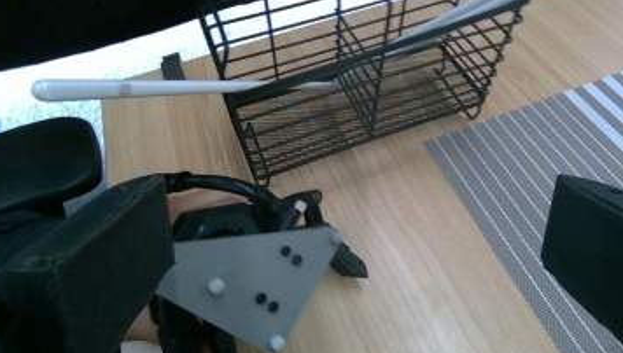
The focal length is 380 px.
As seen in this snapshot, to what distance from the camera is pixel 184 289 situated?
0.146m

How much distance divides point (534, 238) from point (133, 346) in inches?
11.61

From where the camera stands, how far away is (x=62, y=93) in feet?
0.427

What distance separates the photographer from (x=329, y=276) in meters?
0.279

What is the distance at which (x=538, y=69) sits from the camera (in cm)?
36.9

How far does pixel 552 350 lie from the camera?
9.51 inches

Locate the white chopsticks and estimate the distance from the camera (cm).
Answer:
(172,88), 17.2 cm

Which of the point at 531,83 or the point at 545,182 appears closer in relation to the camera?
the point at 545,182

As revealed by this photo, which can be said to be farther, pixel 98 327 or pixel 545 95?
pixel 545 95

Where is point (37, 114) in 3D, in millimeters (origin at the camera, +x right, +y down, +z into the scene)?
(-907, -206, 1268)

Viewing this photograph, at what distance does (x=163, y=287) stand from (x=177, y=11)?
1.146m

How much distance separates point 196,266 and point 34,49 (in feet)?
4.025

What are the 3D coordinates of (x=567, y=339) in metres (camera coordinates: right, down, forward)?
(0.166, 0.106, 0.244)

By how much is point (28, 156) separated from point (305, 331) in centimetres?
28.3

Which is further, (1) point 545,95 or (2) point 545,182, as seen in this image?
(1) point 545,95

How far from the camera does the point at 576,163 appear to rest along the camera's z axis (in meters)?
0.310

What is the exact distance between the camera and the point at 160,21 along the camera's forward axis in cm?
111.1

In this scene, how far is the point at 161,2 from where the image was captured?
41.91 inches

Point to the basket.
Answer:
[363,67]
